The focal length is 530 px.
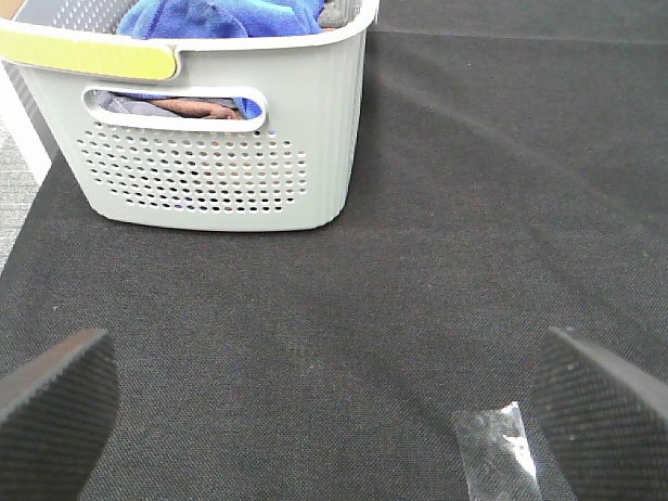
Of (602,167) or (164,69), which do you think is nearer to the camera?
(164,69)

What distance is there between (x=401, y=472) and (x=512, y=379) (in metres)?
0.104

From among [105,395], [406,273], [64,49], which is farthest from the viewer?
[406,273]

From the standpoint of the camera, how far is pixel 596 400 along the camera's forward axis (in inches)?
3.97

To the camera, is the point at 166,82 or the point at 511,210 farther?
the point at 511,210

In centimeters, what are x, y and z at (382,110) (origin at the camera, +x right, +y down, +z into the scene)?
(5.2, -15.2, 57.2)

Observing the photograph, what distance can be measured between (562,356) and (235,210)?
1.148 feet

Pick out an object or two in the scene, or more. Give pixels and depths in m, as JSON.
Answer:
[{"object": "towel", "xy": [217, 12], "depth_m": 0.498}, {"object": "brownish cloth", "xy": [195, 107], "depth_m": 0.479}]

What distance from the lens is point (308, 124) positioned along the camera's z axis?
1.188 ft

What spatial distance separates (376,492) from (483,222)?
0.245 meters

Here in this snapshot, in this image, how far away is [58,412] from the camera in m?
0.097

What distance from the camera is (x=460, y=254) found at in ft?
1.481

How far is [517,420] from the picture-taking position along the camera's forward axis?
365 mm

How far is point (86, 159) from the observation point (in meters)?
0.402

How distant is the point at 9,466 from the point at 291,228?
0.377 meters

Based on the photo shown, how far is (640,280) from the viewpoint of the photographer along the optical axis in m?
0.436

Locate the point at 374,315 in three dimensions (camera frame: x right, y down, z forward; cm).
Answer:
(3.1, 4.9, 41.4)

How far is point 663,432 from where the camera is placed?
83 millimetres
